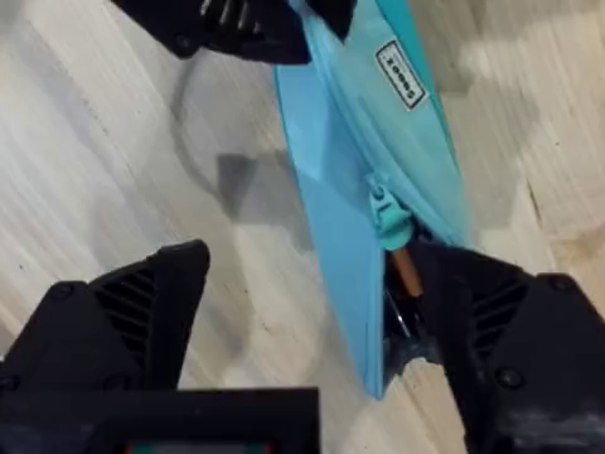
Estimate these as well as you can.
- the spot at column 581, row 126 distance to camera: 26.6 cm
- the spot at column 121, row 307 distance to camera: 14.4 cm
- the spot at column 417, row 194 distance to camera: 20.5 cm
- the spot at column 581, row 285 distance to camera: 31.3 cm
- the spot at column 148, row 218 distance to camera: 32.7 cm
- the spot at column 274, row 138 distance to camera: 29.0 cm
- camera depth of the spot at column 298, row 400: 9.9 cm
